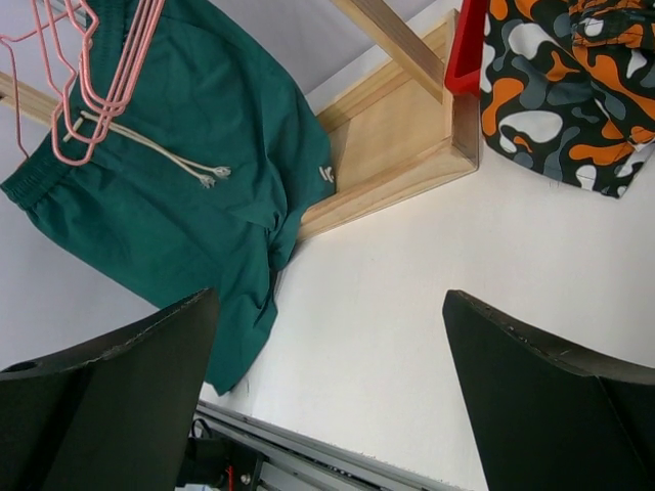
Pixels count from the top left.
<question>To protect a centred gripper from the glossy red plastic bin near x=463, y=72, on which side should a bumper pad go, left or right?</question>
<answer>right</answer>
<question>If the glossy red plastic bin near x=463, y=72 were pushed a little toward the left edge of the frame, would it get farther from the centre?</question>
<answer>no</answer>
